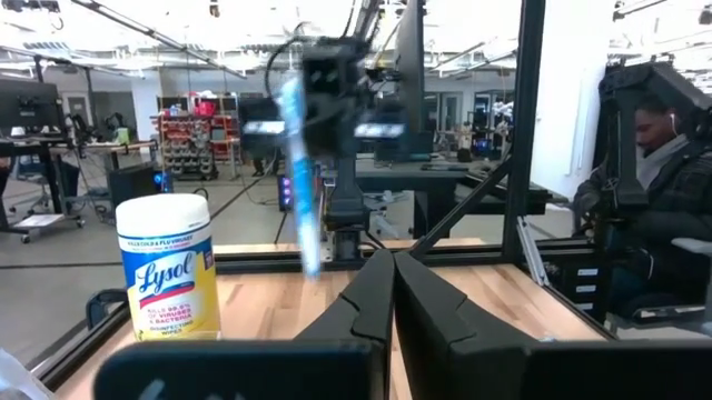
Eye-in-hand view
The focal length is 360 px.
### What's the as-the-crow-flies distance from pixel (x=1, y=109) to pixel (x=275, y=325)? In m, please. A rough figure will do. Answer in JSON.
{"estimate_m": 4.13}

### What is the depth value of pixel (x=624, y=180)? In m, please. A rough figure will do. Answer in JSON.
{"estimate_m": 0.80}

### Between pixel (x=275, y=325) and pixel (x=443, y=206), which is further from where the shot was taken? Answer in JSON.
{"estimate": "pixel (x=443, y=206)"}

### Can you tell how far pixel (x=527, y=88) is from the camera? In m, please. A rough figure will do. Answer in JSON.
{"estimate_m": 0.68}

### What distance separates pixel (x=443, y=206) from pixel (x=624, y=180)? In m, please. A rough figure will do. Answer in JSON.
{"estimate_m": 0.60}

